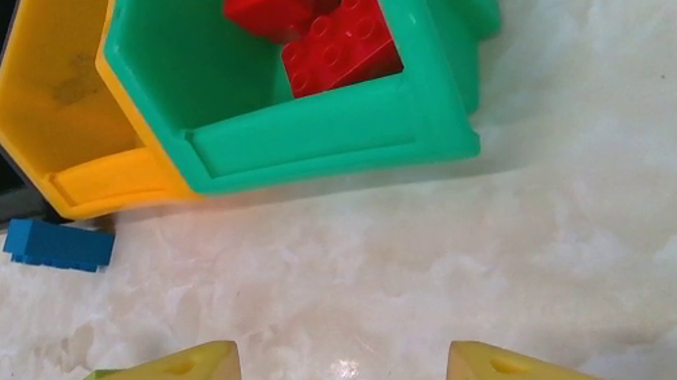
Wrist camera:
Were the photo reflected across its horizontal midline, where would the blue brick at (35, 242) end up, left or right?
left

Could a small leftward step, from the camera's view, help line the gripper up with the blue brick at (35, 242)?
yes

